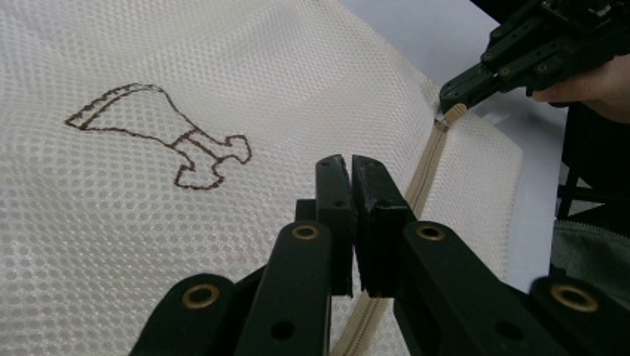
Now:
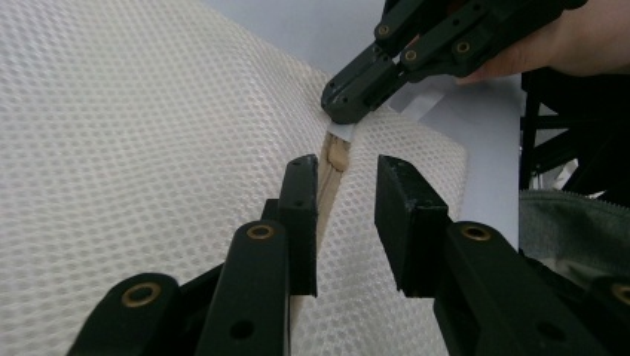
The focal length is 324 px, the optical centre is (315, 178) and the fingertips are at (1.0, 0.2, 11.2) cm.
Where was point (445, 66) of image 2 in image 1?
[528, 80]
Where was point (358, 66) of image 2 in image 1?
[468, 75]
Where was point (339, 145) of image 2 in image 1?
[442, 129]
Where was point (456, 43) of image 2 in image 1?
[538, 65]
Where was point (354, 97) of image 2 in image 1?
[463, 93]
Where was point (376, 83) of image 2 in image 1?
[479, 86]
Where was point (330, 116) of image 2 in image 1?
[438, 107]
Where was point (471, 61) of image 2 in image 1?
[547, 79]
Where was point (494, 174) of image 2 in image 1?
[539, 185]
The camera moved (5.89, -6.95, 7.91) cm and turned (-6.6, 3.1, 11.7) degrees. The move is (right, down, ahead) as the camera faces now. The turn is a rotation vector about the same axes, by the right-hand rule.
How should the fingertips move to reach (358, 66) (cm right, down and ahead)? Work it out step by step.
In image 1: (468, 75)
Lens distortion: small
Corrected for the turn = (468, 75) rotated by (6.6, -3.1, -11.7) degrees = (426, 7)
Disparity in x = 426 - 358 = 68 px
Pixels from centre = 426 - 315 = 111 px
Depth = (focal length * move right - pixels from centre * move ahead) / disparity = (324 * 5.89 - 111 * 7.91) / 68 = (1908.36 - 878.01) / 68 = 1030.35 / 68 = 15.2 cm
Right of the camera = (x - centre x) * depth / focal length = (358 - 315) * 15.2 / 324 = 2.0 cm
Down from the camera = (y - centre y) * depth / focal length = (66 - 178) * 15.2 / 324 = -5.3 cm
Offset = (right, down, depth) - fingertips = (2.0, -5.3, 15.2) - (1.0, 0.2, 11.2) = (1.0, -5.5, 4.0) cm
Between the fingers? no
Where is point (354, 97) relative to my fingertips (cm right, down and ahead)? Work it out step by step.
In image 1: (463, 93)
Lens distortion: small
Corrected for the turn = (463, 93) rotated by (6.6, -3.1, -11.7) degrees = (424, 27)
Disparity in x = 424 - 354 = 70 px
Pixels from centre = 424 - 315 = 109 px
Depth = (focal length * move right - pixels from centre * move ahead) / disparity = (324 * 5.89 - 109 * 7.91) / 70 = (1908.36 - 862.19) / 70 = 1046.17 / 70 = 14.9 cm
Right of the camera = (x - centre x) * depth / focal length = (354 - 315) * 14.9 / 324 = 1.8 cm
Down from the camera = (y - centre y) * depth / focal length = (97 - 178) * 14.9 / 324 = -3.7 cm
Offset = (right, down, depth) - fingertips = (1.8, -3.7, 14.9) - (1.0, 0.2, 11.2) = (0.8, -3.9, 3.7) cm
Between the fingers? no
